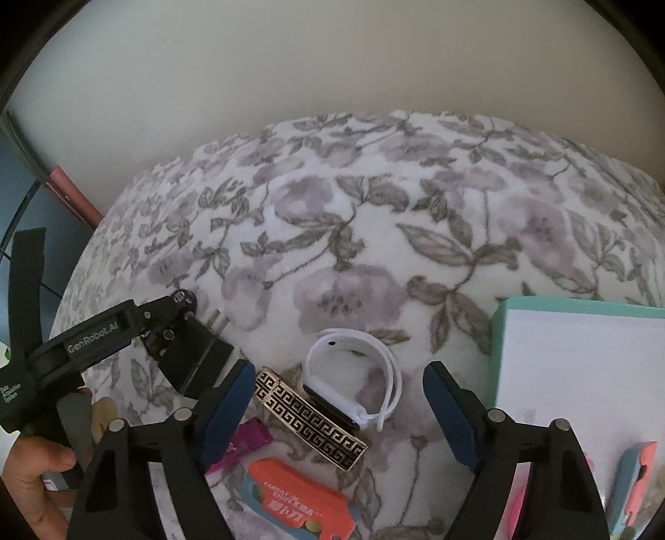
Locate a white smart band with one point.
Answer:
(358, 374)

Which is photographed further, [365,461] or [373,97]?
[373,97]

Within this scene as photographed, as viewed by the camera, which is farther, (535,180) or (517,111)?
(517,111)

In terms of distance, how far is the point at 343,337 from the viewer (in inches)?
5.70

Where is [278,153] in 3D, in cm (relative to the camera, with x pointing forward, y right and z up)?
(29.1, -7.6, 18.0)

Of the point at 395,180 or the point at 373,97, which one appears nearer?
the point at 395,180

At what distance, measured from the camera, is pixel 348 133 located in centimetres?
27.2

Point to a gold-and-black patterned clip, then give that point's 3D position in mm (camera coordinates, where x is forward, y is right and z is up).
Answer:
(312, 420), at (128, -14, -70)

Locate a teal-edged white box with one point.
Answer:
(582,370)

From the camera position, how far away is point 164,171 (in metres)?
0.432

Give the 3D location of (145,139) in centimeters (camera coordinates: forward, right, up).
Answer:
(44.2, -50.9, 40.8)

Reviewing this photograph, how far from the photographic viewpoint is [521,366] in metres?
0.118

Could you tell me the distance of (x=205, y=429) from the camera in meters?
0.064

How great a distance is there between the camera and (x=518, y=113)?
22.8 cm

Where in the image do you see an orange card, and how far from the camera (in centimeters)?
(304, 503), 10.0 centimeters

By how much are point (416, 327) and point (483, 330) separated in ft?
0.141

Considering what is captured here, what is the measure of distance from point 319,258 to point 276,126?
0.294m

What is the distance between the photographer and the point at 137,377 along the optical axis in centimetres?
19.1

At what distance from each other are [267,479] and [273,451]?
0.027 m

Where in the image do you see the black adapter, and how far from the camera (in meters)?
[200, 357], 0.152 meters

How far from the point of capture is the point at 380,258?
179 millimetres

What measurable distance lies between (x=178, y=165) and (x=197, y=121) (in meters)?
0.106
